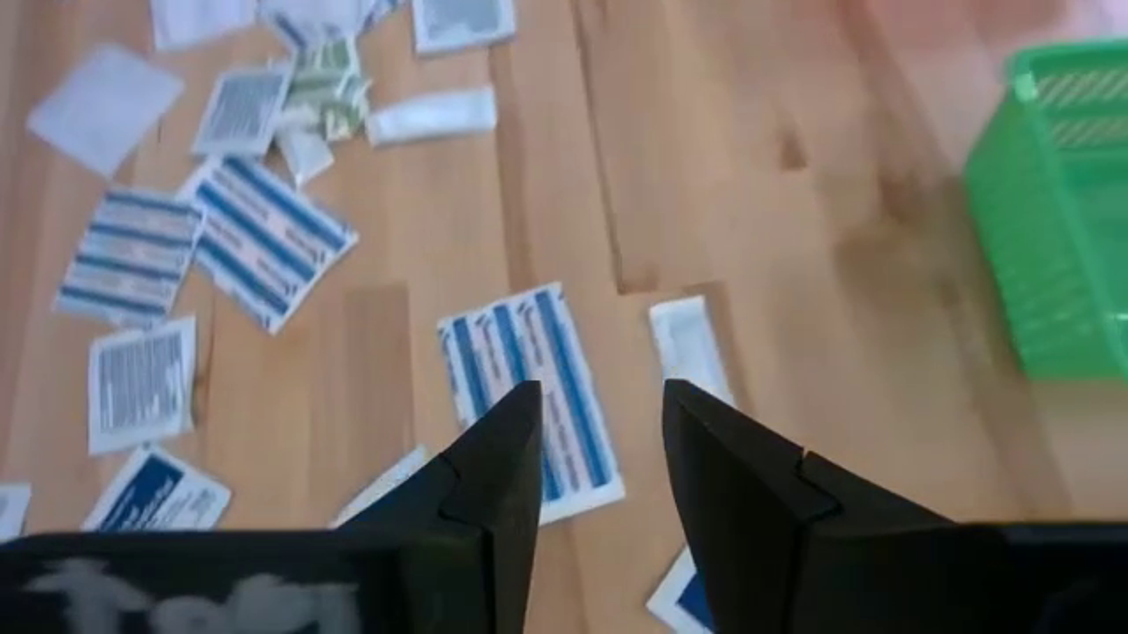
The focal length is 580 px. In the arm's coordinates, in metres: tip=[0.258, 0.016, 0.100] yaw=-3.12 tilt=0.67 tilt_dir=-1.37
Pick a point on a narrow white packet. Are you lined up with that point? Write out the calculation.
Narrow white packet: pixel (452, 113)
Where the gripper would land if lowered vertically: (634, 454)
Gap right in the image ≈ -0.077 m
Gap up in the image ≈ 0.153 m
Image right, in the arm's axes = (cos(yaw), sin(yaw)) = (cos(-3.12), sin(-3.12)) = (-1.000, -0.022)
Image up, in the arm's axes = (-sin(yaw), cos(yaw)) = (0.022, -1.000)
Move = gap right × image right + gap up × image up = -0.077 × (-1.000, -0.022) + 0.153 × (0.022, -1.000) = (0.080, -0.151) m
Target = tip + move = (0.258, 0.016) + (0.080, -0.151) = (0.338, -0.135) m
Distance to move = √(0.080² + (-0.151)²) = 0.171 m
Lined up (within 0.02 m)? 0.171 ≥ 0.02, so no
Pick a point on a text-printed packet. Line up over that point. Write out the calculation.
Text-printed packet: pixel (512, 342)
Where the gripper would land if lowered vertically: (634, 454)
Gap right in the image ≈ -0.047 m
Gap up in the image ≈ 0.044 m
Image right, in the arm's axes = (cos(yaw), sin(yaw)) = (cos(-3.12), sin(-3.12)) = (-1.000, -0.022)
Image up, in the arm's axes = (-sin(yaw), cos(yaw)) = (0.022, -1.000)
Move = gap right × image right + gap up × image up = -0.047 × (-1.000, -0.022) + 0.044 × (0.022, -1.000) = (0.048, -0.043) m
Target = tip + move = (0.258, 0.016) + (0.048, -0.043) = (0.306, -0.027) m
Distance to move = √(0.048² + (-0.043)²) = 0.064 m
Already lined up (within 0.02 m)? 0.064 ≥ 0.02, so no
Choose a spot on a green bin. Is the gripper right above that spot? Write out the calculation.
Green bin: pixel (1047, 164)
Where the gripper would land if lowered vertically: (634, 454)
Gap right in the image ≈ 0.132 m
Gap up in the image ≈ 0.082 m
Image right, in the arm's axes = (cos(yaw), sin(yaw)) = (cos(-3.12), sin(-3.12)) = (-1.000, -0.022)
Image up, in the arm's axes = (-sin(yaw), cos(yaw)) = (0.022, -1.000)
Move = gap right × image right + gap up × image up = 0.132 × (-1.000, -0.022) + 0.082 × (0.022, -1.000) = (-0.130, -0.085) m
Target = tip + move = (0.258, 0.016) + (-0.130, -0.085) = (0.128, -0.069) m
Distance to move = √((-0.130)² + (-0.085)²) = 0.155 m
Lined up (within 0.02 m)? 0.155 ≥ 0.02, so no
